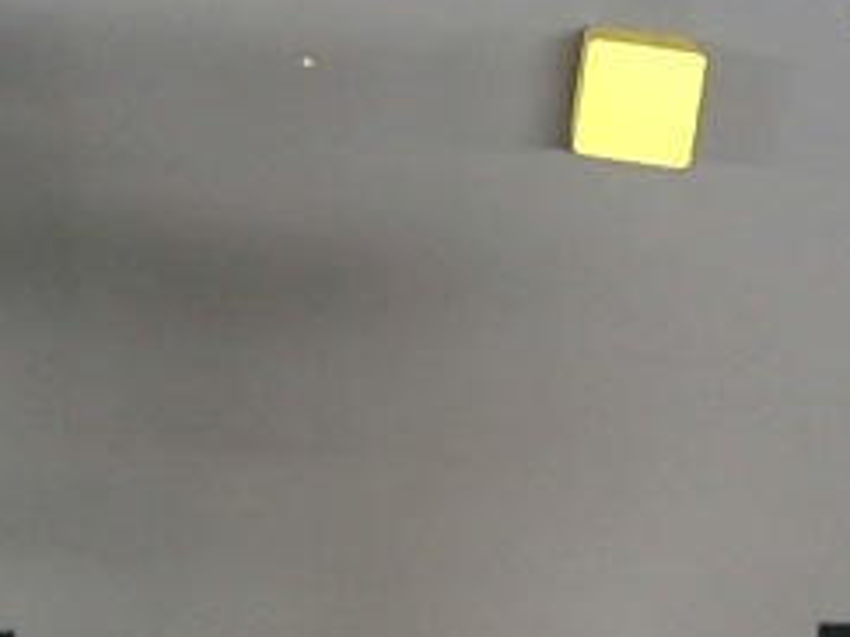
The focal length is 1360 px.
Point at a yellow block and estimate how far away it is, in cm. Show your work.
Pixel: (634, 117)
Endpoints: (629, 162), (647, 34)
Span in the image = √((647 − 629)² + (162 − 34)²) = 129 px
True span ≈ 5.4 cm
Depth = focal length × true span / span in the image = 1360 × 5.4 / 129 = 56.9 cm
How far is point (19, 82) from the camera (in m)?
0.62
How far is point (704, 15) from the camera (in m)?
0.61
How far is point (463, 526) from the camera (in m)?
0.67
